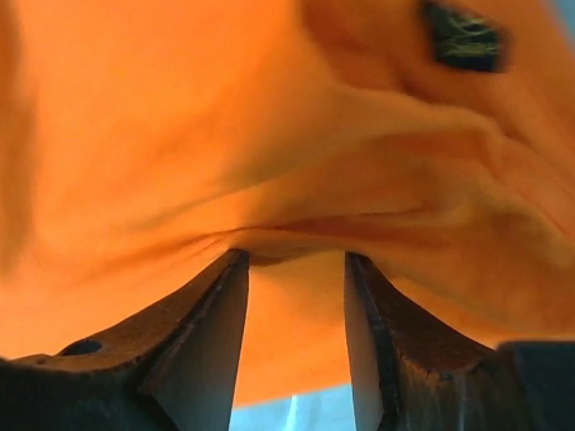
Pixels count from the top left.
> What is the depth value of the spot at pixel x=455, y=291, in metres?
roughly 0.140 metres
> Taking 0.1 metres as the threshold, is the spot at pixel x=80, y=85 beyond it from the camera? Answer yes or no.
yes
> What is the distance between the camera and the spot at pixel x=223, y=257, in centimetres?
roughly 13.6 centimetres
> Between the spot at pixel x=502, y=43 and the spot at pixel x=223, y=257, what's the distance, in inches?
roughly 3.4 inches
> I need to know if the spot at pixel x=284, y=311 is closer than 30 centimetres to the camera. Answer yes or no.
yes
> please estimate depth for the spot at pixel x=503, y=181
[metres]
roughly 0.119 metres
